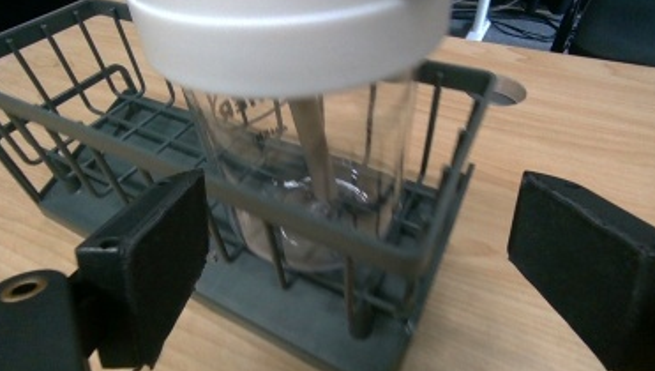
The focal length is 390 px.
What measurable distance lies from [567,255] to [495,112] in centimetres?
24.4

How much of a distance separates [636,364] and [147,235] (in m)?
0.087

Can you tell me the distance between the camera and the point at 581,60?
13.65 inches

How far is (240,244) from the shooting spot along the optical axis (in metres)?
0.190

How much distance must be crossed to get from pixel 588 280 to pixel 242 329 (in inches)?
5.93

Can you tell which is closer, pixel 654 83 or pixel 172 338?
pixel 172 338

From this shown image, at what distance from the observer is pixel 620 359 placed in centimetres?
6.7

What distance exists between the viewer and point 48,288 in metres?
0.059

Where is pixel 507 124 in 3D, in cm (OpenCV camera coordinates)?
(13.4, -4.5, 28.5)

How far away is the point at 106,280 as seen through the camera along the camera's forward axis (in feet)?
0.205

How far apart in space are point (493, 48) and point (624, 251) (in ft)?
1.161

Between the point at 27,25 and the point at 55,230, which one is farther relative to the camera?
the point at 55,230

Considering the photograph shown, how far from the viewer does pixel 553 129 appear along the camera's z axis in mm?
279

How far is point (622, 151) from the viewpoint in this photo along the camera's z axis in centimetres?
26.0

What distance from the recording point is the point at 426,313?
0.609ft

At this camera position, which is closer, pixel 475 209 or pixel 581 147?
pixel 475 209

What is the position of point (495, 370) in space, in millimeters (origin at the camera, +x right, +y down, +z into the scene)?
(72, 79, 167)

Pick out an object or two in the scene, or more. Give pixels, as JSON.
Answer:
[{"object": "dark wire basket", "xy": [60, 96]}, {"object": "white lid", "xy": [283, 16]}, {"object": "clear glass jar", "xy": [301, 166]}]
